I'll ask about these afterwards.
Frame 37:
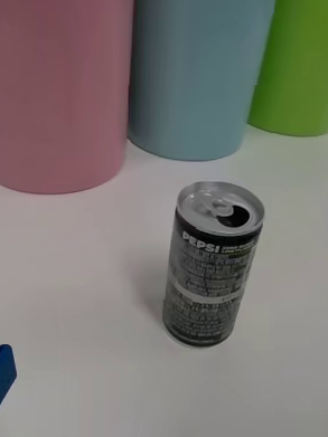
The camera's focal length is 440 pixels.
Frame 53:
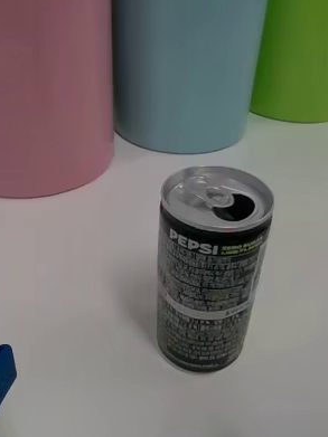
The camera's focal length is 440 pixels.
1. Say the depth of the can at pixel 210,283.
Roughly 7.8 inches
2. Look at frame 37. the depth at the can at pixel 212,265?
Roughly 9.9 inches
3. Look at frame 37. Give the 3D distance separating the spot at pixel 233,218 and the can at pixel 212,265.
Roughly 1.2 inches
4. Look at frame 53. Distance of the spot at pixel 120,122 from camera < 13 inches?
No
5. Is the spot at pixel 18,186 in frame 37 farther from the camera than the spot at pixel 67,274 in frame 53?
Yes
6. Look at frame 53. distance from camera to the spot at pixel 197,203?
Roughly 7.8 inches
